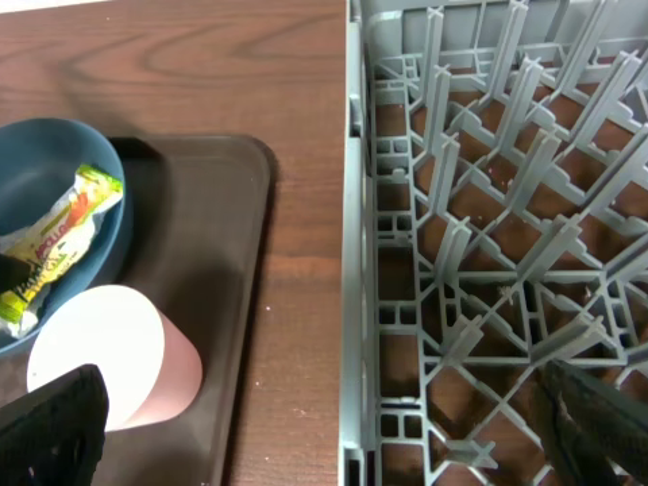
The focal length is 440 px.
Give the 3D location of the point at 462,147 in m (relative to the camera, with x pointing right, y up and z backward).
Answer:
(0.109, 0.075, -0.348)

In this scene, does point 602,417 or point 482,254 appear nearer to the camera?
point 602,417

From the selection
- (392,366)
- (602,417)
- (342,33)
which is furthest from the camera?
(342,33)

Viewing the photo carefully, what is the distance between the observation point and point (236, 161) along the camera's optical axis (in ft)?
1.220

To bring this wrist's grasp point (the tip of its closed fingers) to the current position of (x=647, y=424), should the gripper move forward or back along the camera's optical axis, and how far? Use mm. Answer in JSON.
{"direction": "back", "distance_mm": 25}

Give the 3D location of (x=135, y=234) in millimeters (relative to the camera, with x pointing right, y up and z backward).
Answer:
(-155, 7, -355)

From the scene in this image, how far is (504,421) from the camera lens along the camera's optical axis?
0.861ft

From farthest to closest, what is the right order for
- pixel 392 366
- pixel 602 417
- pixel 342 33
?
pixel 342 33 → pixel 392 366 → pixel 602 417

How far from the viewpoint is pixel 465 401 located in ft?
0.896

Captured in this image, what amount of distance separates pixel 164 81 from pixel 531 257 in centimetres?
37.0

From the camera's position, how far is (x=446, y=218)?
31.4cm

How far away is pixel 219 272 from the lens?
1.087 feet

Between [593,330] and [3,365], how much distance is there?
38.5cm

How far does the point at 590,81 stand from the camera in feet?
1.154

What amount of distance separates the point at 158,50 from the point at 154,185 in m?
0.173

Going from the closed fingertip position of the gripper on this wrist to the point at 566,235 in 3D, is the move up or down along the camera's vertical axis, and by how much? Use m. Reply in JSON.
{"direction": "up", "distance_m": 0.038}

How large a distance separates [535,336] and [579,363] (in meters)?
0.027

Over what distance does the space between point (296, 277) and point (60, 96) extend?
32.9cm

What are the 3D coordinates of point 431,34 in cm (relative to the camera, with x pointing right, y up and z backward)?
(8.6, 16.7, -35.1)

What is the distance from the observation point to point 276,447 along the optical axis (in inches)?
10.86

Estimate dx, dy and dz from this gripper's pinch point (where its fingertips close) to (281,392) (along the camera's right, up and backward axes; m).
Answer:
(-0.026, -0.065, -0.195)

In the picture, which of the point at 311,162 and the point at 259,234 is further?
the point at 311,162

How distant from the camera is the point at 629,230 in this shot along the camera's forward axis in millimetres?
292

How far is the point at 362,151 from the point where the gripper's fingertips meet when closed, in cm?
18.1

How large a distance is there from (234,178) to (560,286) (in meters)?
0.256

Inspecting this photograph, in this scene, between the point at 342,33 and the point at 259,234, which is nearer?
the point at 259,234

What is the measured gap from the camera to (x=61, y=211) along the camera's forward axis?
0.339 meters
